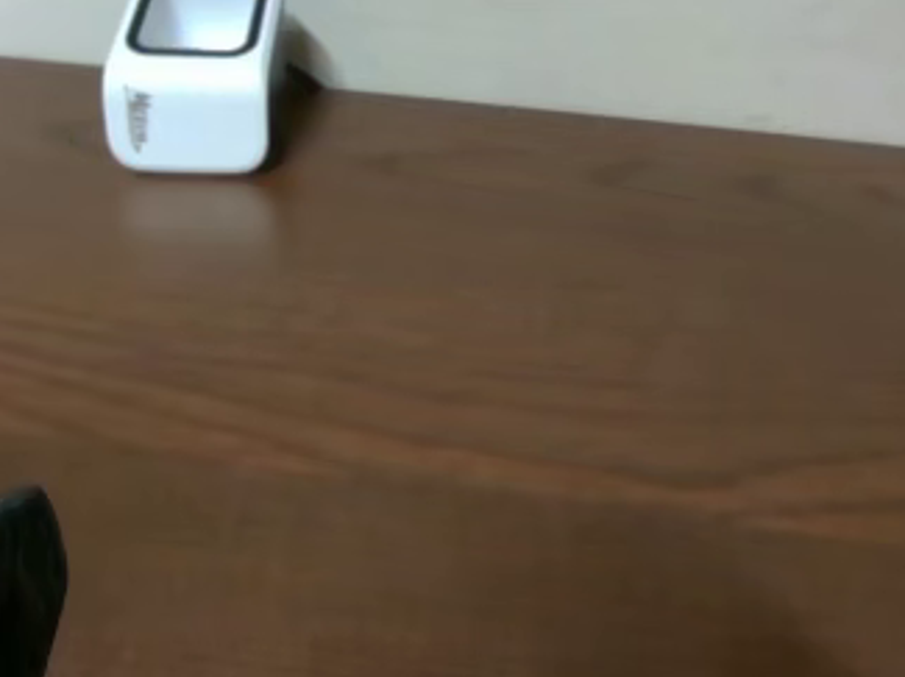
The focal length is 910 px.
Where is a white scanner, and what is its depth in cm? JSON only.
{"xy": [204, 73], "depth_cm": 47.3}
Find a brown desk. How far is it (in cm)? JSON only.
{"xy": [742, 383], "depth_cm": 37.2}
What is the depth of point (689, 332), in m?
0.399
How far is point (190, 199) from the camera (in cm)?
47.7
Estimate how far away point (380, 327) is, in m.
0.391
